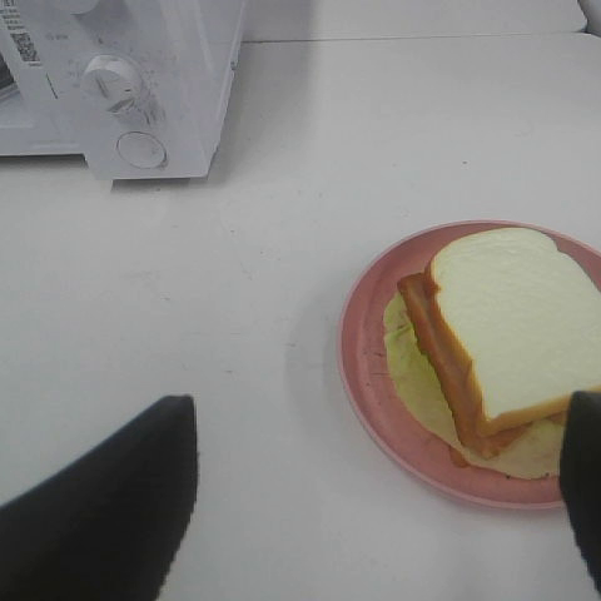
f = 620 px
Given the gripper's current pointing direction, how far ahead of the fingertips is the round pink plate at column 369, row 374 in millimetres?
249
